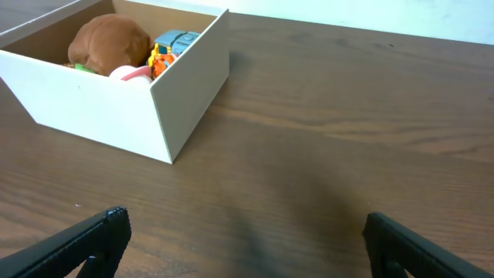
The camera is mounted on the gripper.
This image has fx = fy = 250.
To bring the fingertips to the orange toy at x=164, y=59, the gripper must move 4in left, 1in up and 10in forward.
